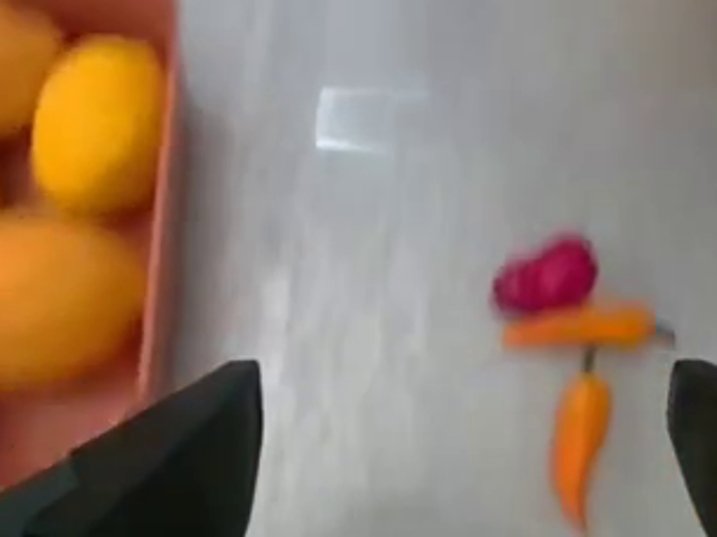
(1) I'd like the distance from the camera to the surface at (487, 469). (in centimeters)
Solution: 26.6cm
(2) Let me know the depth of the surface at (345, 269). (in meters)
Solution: 0.293m
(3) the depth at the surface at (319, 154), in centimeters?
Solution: 31.1cm
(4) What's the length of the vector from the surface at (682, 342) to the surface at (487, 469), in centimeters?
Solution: 8.7cm
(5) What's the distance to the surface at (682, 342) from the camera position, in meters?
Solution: 0.277m
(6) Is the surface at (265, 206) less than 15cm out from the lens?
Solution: no
